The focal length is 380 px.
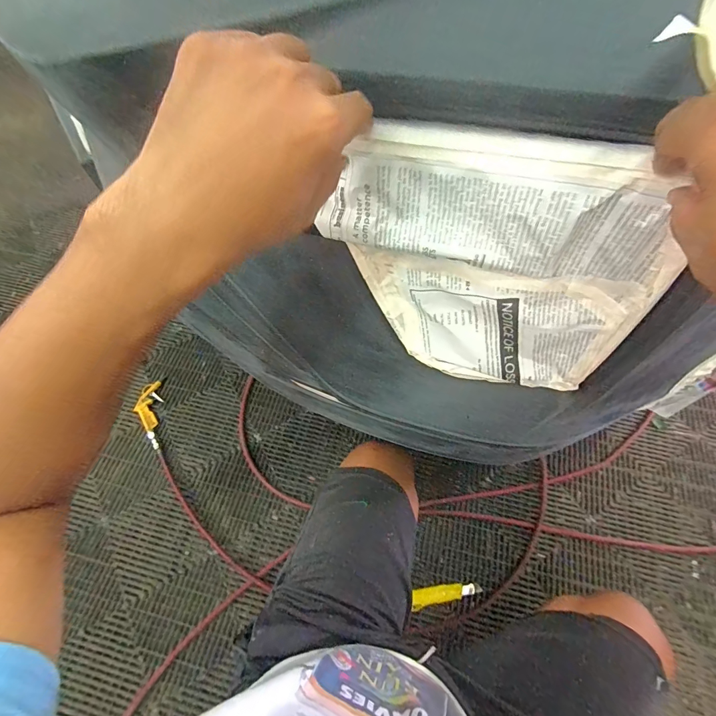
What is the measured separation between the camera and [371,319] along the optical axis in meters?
0.420

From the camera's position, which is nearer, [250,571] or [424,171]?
[424,171]

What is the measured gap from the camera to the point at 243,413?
1059mm

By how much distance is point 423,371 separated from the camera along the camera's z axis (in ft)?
1.468

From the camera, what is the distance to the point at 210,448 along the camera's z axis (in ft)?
3.348

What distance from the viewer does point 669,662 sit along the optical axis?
515 mm

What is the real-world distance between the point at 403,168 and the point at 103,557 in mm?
1037

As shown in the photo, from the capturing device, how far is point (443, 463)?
984mm

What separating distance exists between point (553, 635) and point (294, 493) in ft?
1.961

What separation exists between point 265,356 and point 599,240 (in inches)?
15.68

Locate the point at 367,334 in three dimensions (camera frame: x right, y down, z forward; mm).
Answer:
(11, -27, 437)

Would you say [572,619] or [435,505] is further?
[435,505]

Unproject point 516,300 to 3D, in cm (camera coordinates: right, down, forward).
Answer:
(13.7, -4.9, 33.0)

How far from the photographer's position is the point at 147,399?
1080 mm

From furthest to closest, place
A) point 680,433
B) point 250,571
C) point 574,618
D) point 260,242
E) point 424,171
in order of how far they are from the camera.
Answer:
point 680,433, point 250,571, point 574,618, point 424,171, point 260,242

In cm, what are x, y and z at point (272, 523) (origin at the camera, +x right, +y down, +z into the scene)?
(-20.8, 40.0, 92.4)

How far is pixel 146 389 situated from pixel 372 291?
95.1cm

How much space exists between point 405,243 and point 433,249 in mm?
23

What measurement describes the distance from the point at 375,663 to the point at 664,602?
30.90 inches

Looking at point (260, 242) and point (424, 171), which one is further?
point (424, 171)

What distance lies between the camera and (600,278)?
288mm

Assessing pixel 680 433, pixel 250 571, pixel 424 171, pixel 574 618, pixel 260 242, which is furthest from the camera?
pixel 680 433

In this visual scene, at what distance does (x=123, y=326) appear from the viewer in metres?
0.196
